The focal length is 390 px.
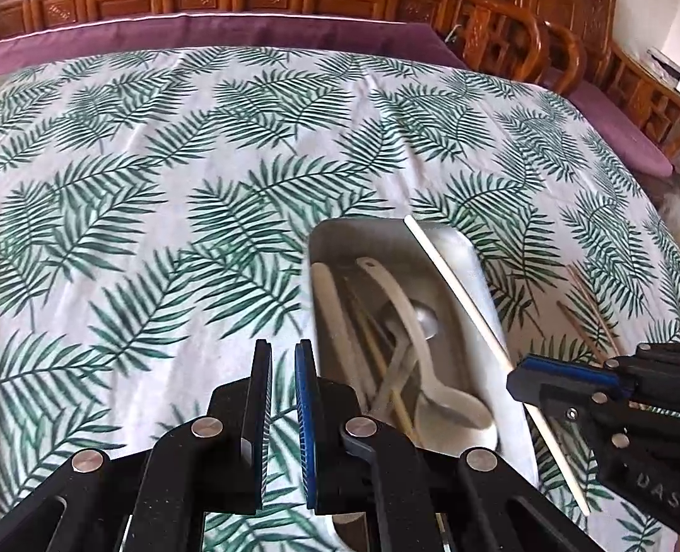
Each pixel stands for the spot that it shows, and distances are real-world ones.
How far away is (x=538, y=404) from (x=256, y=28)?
3.412 feet

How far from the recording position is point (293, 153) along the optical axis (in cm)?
37.9

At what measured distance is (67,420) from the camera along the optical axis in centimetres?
19.2

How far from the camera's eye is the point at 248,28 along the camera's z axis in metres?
0.85

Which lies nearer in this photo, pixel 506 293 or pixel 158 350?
pixel 158 350

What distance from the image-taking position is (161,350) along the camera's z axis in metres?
0.24

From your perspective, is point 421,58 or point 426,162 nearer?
point 426,162

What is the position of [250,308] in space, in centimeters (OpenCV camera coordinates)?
(-6.3, 2.3, 27.1)

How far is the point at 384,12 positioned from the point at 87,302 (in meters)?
1.22

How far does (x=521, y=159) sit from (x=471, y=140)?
0.255ft

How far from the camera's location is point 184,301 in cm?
26.3

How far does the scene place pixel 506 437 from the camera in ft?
0.70

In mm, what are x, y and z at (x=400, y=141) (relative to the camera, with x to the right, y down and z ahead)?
(72, -153, 426)

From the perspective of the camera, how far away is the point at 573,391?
0.455ft

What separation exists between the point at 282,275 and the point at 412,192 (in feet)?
0.55

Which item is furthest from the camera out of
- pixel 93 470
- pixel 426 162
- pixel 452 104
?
pixel 452 104

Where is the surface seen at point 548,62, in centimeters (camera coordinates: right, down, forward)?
(48.1, -45.4, 67.5)

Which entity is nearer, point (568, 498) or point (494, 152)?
point (568, 498)

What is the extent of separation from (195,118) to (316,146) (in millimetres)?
144

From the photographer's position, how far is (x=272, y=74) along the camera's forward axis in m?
0.48

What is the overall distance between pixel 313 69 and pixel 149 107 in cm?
24.3

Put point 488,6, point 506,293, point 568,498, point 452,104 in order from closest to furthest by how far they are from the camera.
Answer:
point 568,498
point 506,293
point 452,104
point 488,6

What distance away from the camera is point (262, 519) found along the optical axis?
0.627ft
